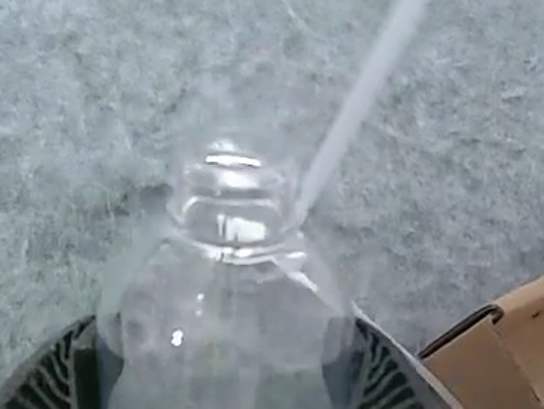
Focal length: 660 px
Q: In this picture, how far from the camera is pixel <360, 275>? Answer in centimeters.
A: I'd estimate 24.3 centimeters.
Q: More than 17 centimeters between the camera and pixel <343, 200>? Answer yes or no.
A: Yes.
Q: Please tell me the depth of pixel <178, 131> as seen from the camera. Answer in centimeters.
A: Maybe 25.5 centimeters.
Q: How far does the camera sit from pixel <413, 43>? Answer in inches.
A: I'd estimate 12.0 inches.
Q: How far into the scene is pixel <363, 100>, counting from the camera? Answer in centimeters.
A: Approximately 28.3 centimeters.
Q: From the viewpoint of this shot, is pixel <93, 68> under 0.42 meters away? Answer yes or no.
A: Yes.
